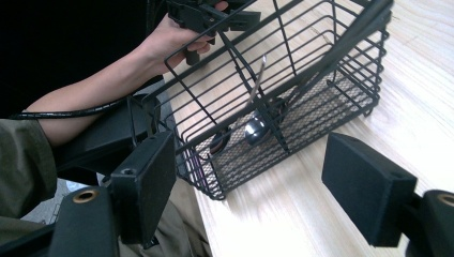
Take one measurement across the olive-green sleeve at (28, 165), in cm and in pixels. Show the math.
Real size ~ 14.6 cm
Edge pixels: (28, 120), (28, 211)
Apparent size = 211 - 120 = 91 px
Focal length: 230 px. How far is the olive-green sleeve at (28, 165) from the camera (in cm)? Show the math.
Depth = focal length * real size / apparent size = 230 * 14.6 / 91 = 36.9 cm
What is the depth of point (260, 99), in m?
0.166
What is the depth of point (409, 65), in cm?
26.9
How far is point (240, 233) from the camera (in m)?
0.254
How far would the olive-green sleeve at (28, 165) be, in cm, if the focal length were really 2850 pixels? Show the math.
Depth = focal length * real size / apparent size = 2850 * 14.6 / 91 = 457.3 cm
